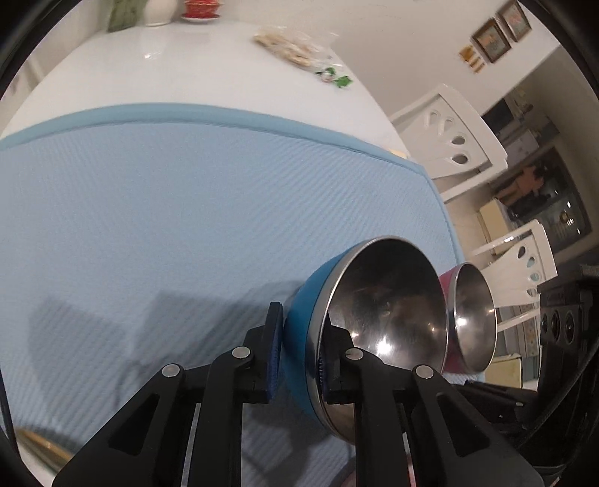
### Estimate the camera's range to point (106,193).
136 mm

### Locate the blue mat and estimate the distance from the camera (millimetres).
(187,209), 164 mm

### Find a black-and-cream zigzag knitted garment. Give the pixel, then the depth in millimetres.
no black-and-cream zigzag knitted garment in this image

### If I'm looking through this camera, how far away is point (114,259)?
127 mm

